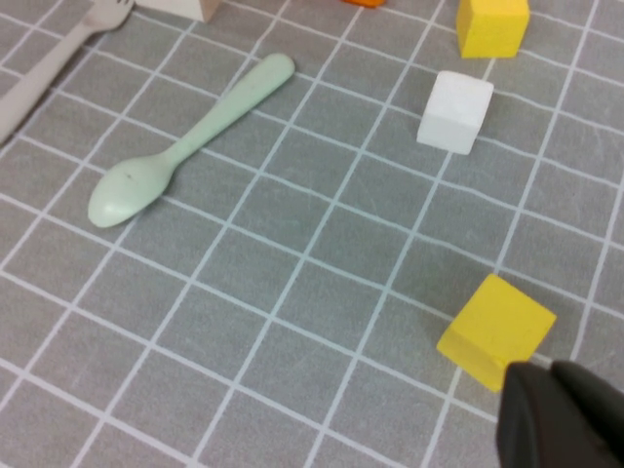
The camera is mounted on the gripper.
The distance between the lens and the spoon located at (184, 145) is 13.6 inches.
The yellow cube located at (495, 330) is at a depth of 10.4 inches.
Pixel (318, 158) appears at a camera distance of 13.7 inches.
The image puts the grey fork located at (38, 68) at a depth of 14.9 inches.
